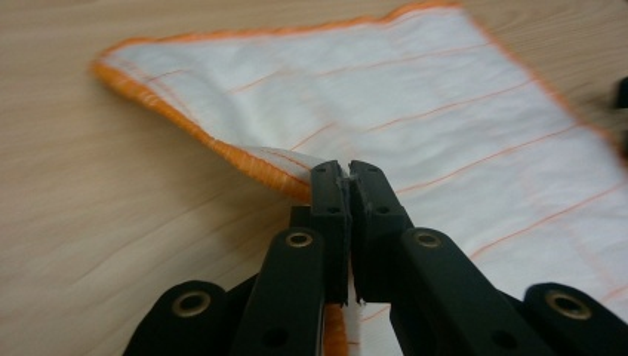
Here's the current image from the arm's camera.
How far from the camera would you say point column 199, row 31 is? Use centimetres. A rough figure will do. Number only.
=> 19
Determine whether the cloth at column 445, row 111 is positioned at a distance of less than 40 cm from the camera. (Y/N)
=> Y
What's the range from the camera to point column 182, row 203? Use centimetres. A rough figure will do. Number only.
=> 13
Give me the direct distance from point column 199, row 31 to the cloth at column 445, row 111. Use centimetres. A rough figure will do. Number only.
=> 16
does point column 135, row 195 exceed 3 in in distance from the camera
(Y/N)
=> Y
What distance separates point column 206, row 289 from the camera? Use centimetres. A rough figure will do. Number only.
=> 6
